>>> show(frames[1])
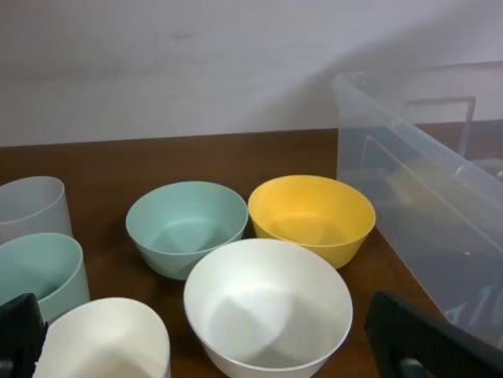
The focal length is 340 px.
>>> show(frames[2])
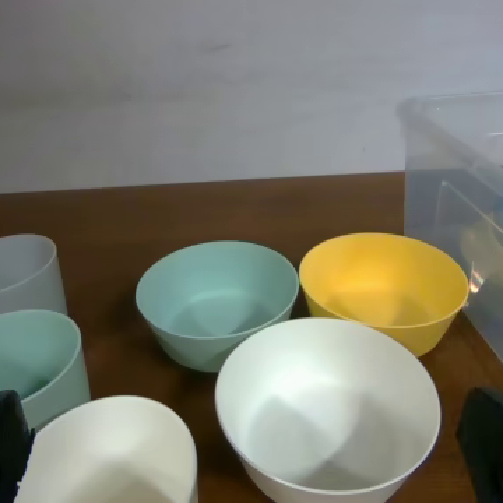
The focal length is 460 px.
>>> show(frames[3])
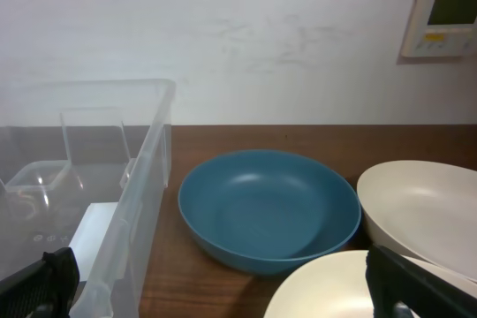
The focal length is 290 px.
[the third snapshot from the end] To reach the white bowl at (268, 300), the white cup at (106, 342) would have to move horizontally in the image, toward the right.
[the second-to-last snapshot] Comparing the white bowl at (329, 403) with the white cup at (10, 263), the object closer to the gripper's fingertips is the white bowl.
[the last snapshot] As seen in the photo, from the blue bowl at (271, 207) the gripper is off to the left.
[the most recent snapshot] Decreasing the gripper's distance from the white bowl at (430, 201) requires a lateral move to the right.
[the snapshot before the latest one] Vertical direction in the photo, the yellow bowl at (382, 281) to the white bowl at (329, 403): down.
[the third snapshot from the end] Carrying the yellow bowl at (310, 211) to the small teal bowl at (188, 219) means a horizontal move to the left in the frame.
